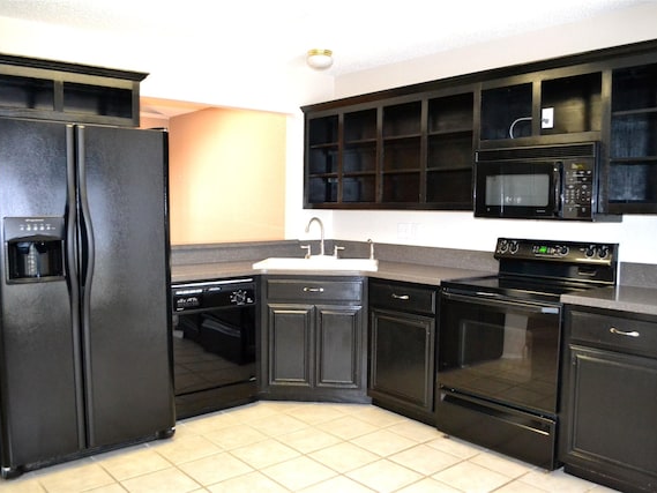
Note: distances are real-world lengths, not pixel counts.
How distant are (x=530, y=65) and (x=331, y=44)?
1286mm

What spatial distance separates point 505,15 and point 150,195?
2.19m

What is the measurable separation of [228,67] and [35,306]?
2197 mm

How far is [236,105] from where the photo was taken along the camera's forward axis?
432 cm

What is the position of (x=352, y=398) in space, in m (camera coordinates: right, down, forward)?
(0.16, 1.03, 3.94)

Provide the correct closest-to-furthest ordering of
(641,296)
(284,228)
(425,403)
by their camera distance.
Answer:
1. (641,296)
2. (425,403)
3. (284,228)

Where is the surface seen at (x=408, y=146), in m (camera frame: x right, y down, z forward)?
(0.60, -0.76, 4.38)

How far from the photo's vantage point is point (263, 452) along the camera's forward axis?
126 inches

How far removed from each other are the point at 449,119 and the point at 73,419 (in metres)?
2.98

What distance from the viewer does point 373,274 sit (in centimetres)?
381

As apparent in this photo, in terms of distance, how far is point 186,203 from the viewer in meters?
6.62

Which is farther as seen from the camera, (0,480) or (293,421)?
(293,421)

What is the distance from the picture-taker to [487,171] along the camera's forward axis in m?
3.46

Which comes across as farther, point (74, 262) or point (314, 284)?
point (314, 284)

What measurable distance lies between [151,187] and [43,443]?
1.40 meters

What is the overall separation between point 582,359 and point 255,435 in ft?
6.09

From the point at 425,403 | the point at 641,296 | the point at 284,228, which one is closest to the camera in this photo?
the point at 641,296

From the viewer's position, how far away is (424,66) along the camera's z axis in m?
4.15

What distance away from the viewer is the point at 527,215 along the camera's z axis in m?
3.28

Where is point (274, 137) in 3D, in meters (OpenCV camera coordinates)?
(-0.47, -0.94, 5.04)

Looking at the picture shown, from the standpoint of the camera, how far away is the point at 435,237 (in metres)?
4.18

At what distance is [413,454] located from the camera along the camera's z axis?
3.17 metres

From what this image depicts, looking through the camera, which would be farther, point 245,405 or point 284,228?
point 284,228
